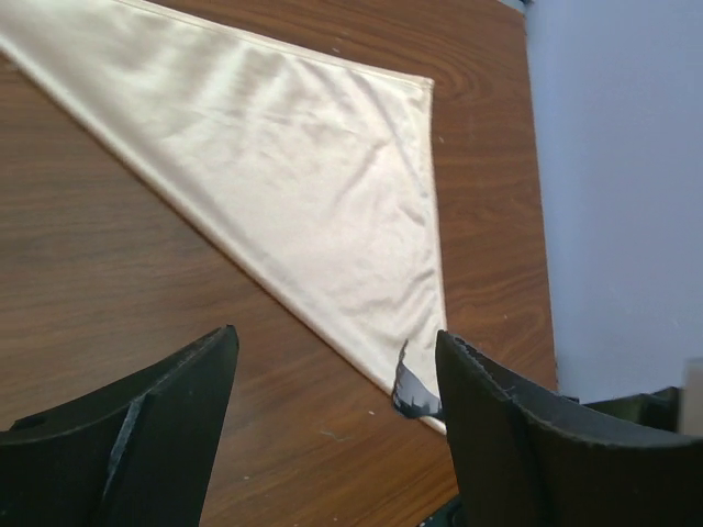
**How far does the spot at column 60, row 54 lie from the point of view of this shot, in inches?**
Roughly 11.6 inches from the viewpoint.

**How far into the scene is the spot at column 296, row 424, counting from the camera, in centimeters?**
Around 41.1 centimeters.

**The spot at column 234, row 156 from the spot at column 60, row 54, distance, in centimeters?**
Somewhere around 13.7 centimeters.

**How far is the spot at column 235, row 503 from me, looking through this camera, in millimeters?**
It's 370 millimeters away.

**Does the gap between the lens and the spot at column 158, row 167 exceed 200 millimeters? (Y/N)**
Y

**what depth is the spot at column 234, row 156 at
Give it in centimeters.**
It's roughly 37.5 centimeters from the lens.

